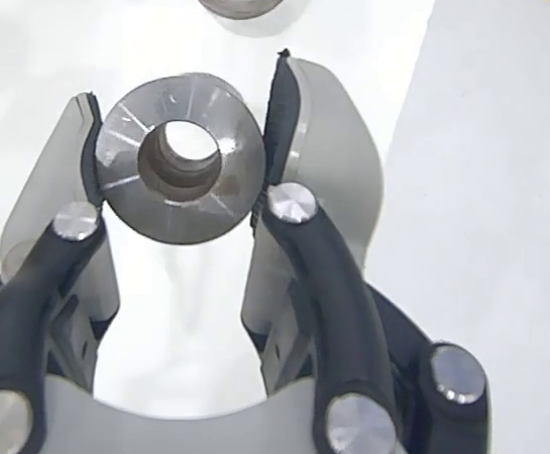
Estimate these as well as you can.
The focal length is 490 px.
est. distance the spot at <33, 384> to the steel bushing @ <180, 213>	0.05 metres
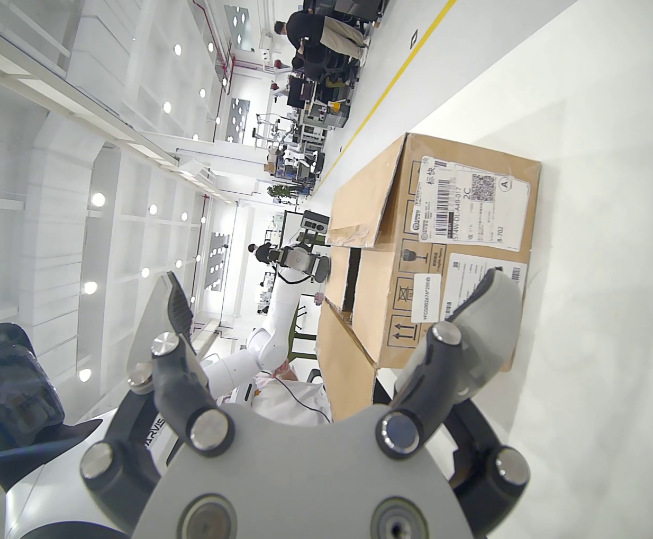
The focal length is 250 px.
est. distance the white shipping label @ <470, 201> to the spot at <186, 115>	7.34 metres
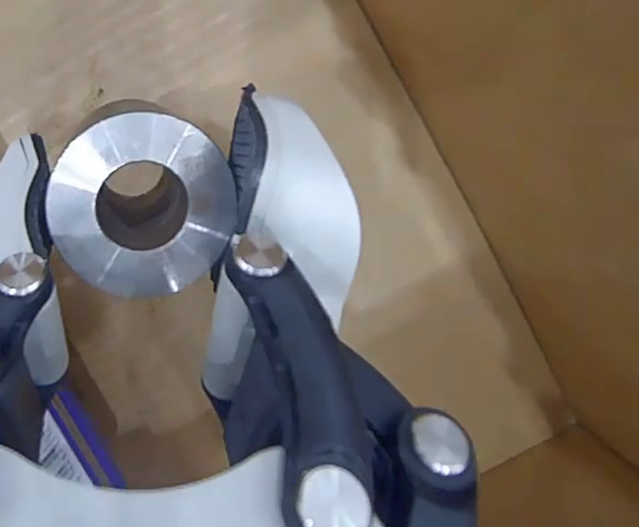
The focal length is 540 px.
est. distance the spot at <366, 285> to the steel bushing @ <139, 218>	0.12 metres
